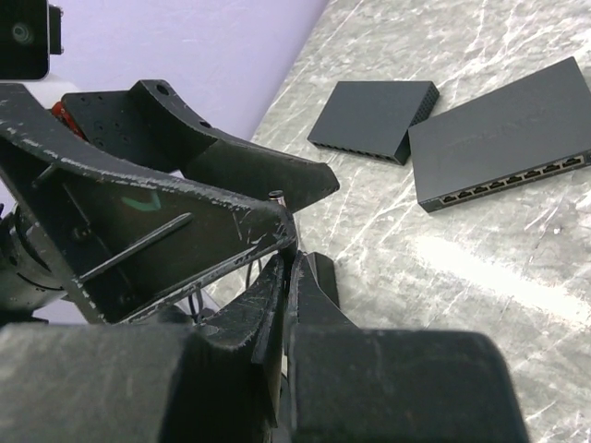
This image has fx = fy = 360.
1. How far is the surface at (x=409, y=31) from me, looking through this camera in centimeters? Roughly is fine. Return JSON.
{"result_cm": 51}
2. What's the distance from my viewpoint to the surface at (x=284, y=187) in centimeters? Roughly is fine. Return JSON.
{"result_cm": 18}
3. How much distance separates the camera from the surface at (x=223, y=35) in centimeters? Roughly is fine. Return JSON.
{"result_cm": 64}
